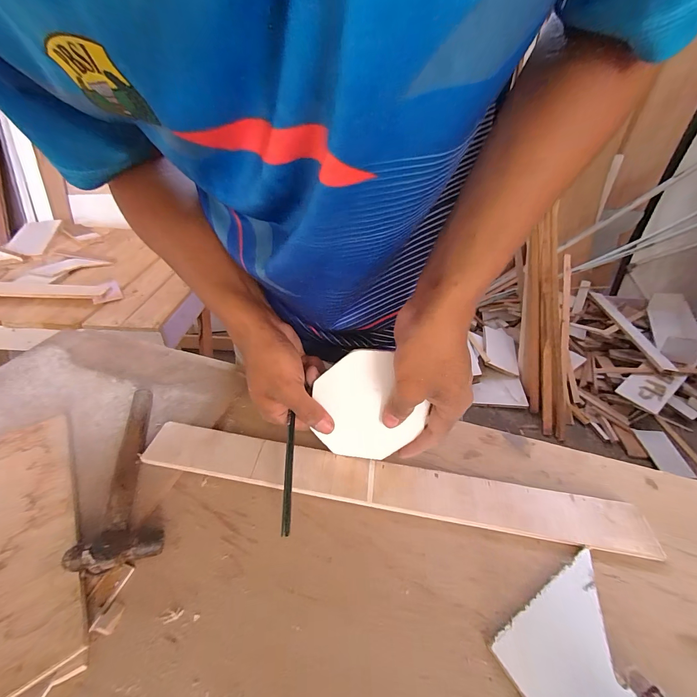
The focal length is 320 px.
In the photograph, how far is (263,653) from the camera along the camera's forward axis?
0.742ft

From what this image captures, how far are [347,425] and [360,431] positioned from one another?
0.01m

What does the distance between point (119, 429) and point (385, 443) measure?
291mm

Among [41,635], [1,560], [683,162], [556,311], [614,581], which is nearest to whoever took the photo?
[41,635]

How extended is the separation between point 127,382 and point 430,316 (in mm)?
390

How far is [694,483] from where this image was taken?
1.135 feet

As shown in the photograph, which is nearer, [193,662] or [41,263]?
[193,662]

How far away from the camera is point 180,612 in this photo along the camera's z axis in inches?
9.49

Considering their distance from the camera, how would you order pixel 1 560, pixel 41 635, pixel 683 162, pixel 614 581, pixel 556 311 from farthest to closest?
pixel 683 162 > pixel 556 311 > pixel 614 581 > pixel 1 560 > pixel 41 635

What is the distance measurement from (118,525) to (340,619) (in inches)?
7.64

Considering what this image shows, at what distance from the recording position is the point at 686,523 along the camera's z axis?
31.2 cm

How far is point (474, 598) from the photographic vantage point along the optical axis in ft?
0.84

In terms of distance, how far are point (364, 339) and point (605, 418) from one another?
156.7 cm

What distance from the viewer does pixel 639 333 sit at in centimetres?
166.3

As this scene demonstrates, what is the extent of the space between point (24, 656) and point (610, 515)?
1.532ft

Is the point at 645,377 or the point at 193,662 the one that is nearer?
the point at 193,662

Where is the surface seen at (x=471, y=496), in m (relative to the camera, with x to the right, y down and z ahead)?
(0.119, 0.143, 0.311)

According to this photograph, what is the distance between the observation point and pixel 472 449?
36.6 cm

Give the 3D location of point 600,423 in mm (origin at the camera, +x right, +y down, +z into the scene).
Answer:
(1116, 331, 1422)

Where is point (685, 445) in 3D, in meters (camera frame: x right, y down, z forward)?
(1.487, 0.429, 1.415)

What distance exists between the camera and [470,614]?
0.816 ft

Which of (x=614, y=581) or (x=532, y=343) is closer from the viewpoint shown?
(x=614, y=581)

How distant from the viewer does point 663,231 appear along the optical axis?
1.79 metres
